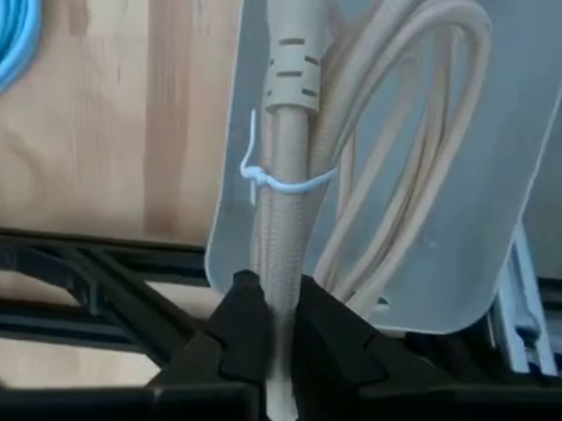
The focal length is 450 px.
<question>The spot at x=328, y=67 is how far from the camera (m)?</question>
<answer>0.092</answer>
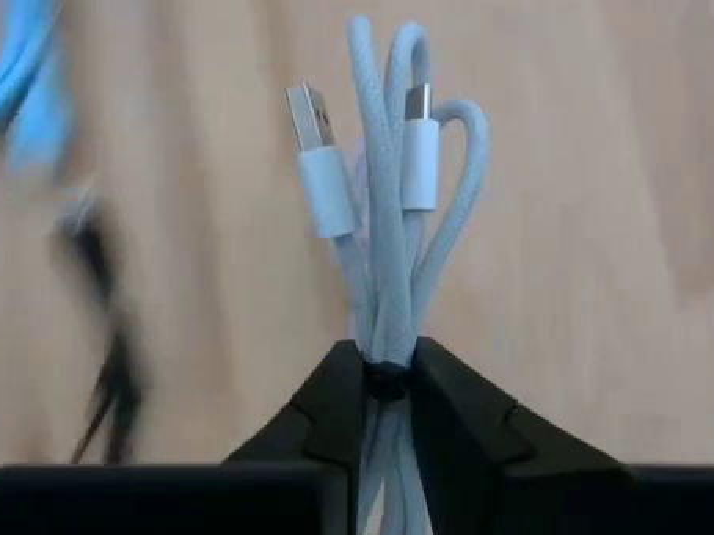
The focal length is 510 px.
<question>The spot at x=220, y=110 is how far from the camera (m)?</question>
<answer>0.233</answer>
